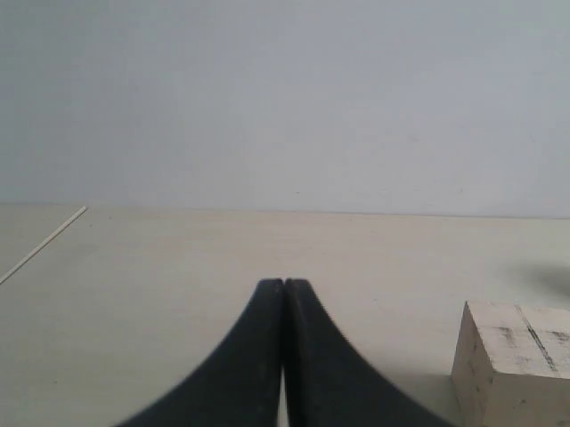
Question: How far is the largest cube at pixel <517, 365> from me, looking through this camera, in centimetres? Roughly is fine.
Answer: 29

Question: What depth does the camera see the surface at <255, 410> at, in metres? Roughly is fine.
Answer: 0.06

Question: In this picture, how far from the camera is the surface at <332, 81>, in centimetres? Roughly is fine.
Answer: 62

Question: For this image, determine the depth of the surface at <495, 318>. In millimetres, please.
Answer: 328

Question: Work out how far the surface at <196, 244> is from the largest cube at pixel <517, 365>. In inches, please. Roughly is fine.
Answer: 17

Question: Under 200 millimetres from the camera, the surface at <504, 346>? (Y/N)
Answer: N

